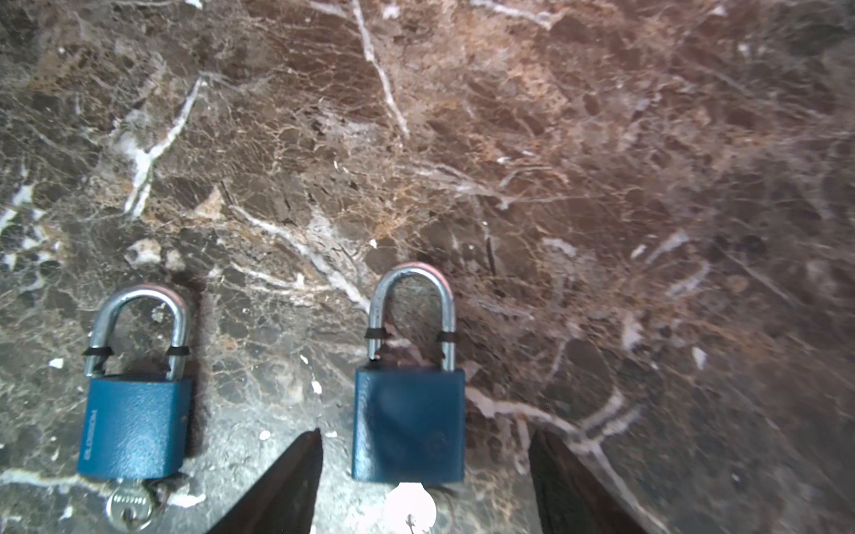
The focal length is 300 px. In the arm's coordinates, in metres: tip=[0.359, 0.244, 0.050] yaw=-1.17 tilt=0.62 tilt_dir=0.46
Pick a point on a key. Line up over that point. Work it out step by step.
Key: at (129, 504)
Going straight down, the gripper lands at: (422, 425)
Gap right in the picture: about -0.119 m
Gap up in the picture: about -0.031 m
Picture right, in the arm's axes = (cos(yaw), sin(yaw)) = (cos(-1.17), sin(-1.17)) = (0.390, -0.921)
Picture up, in the arm's axes = (-sin(yaw), cos(yaw)) = (0.921, 0.390)
Move = gap right * picture right + gap up * picture up = -0.119 * (0.390, -0.921) + (-0.031) * (0.921, 0.390) = (-0.075, 0.098) m
Target = tip + move = (0.359, 0.244) + (-0.075, 0.098) = (0.284, 0.342) m
Distance to move = sqrt((-0.075)^2 + 0.098^2) = 0.123 m
Lined up to begin with (within 0.02 m)? 0.123 >= 0.02, so no
